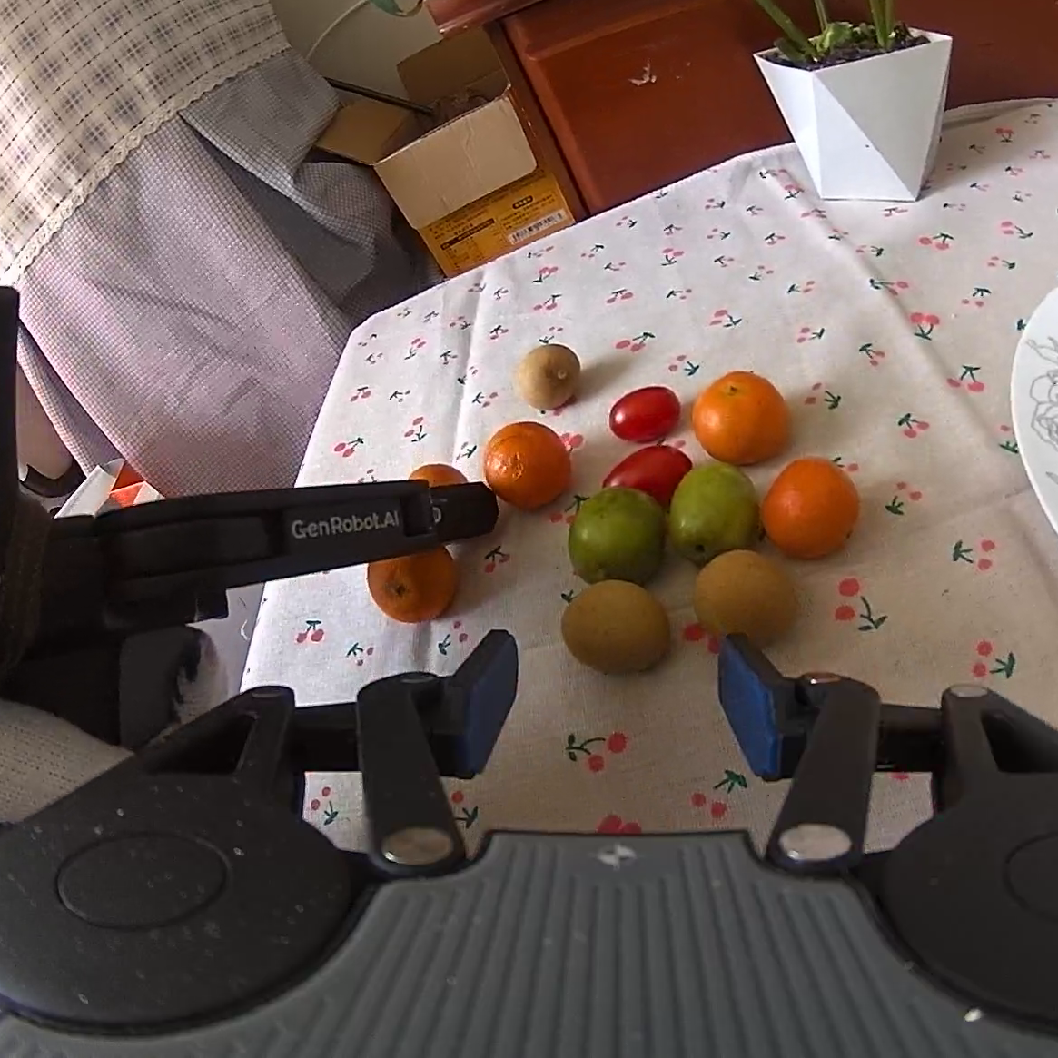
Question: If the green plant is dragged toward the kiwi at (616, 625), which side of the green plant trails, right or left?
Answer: right

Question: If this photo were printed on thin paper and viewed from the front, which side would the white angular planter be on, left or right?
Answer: right

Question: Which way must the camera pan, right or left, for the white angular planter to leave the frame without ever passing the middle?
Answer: left

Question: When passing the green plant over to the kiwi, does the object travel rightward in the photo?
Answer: no

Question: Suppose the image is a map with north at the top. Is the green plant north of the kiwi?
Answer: yes

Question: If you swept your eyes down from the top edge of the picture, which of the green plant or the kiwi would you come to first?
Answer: the green plant

